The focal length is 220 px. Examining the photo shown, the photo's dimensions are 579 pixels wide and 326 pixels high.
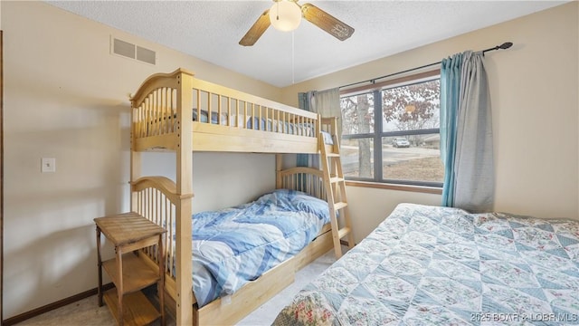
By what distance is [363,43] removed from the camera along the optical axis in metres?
2.36

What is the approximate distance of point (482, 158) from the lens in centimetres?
208

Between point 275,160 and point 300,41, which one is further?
point 275,160

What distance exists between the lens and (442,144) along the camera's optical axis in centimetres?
227

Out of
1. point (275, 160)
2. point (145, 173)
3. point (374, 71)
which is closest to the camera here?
point (145, 173)

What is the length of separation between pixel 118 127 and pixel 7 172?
0.77 meters

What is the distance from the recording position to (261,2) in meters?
1.71

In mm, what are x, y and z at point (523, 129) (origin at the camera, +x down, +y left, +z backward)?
(-292, -2065, -1936)

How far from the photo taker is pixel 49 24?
175cm

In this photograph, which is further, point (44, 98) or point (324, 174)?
point (324, 174)

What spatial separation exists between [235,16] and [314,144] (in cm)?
148

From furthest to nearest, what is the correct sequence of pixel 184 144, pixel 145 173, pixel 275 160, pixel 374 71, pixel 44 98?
pixel 275 160
pixel 374 71
pixel 145 173
pixel 44 98
pixel 184 144

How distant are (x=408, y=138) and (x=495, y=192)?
961mm

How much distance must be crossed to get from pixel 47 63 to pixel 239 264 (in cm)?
220

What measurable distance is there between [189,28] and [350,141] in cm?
228

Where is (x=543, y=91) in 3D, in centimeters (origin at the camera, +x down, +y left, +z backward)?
(-60, -214, -185)

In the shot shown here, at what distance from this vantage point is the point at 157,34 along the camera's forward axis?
2.16m

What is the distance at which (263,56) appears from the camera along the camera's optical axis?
2.65 metres

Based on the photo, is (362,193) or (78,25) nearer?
(78,25)

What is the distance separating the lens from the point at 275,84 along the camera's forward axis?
12.0 ft

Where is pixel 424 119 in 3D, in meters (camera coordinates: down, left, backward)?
(-0.49, -1.55, -2.52)

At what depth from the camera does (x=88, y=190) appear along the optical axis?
1935 millimetres

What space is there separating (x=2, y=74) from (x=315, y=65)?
285 cm
